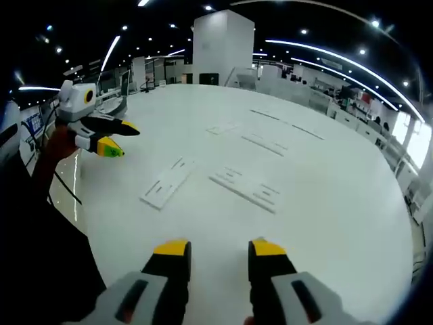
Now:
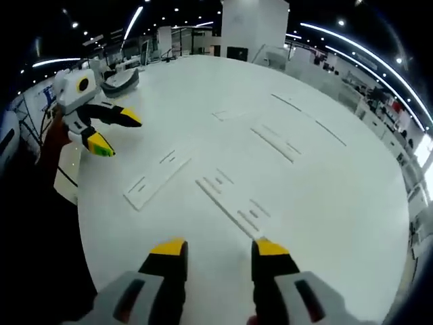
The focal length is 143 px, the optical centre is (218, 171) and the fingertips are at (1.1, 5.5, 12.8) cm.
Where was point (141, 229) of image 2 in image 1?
[167, 225]
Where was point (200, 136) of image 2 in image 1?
[201, 146]
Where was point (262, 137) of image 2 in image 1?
[253, 142]
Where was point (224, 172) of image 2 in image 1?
[232, 168]
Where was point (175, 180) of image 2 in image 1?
[190, 180]
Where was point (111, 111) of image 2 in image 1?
[112, 122]
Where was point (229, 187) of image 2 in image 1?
[239, 178]
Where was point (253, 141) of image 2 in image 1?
[246, 145]
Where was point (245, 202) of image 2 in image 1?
[257, 186]
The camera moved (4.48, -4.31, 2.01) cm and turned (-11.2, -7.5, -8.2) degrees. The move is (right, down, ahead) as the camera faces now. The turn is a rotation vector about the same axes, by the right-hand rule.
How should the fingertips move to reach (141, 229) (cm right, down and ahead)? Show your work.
In image 1: (167, 225)
Lens distortion: too large to triangulate
Depth ≈ 13.6 cm
Right of the camera ≈ -8.6 cm
Down from the camera ≈ 6.5 cm
From the fingertips = (right, down, depth) - fingertips = (-8.6, 6.5, 13.6) - (1.1, 5.5, 12.8) = (-9.7, 1.0, 0.8) cm
Between the fingers? no
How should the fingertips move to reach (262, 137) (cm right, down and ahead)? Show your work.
In image 1: (253, 142)
Lens distortion: small
Corrected for the turn = (253, 142) rotated by (11.2, 7.5, 8.2) degrees = (283, 117)
Parallax in x = 283 - 262 = 21 px
Pixels from centre = 283 - 218 = 65 px
Depth = (focal length · move right - pixels from centre · move ahead) / parallax = (143 · 4.48 - 65 · 2.01) / 21 = (640.64 - 130.65) / 21 = 509.99 / 21 = 24.3 cm
Right of the camera ≈ 8.0 cm
Down from the camera ≈ -6.1 cm
From the fingertips = (right, down, depth) - fingertips = (8.0, -6.1, 24.3) - (1.1, 5.5, 12.8) = (6.9, -11.6, 11.5) cm
Between the fingers? no
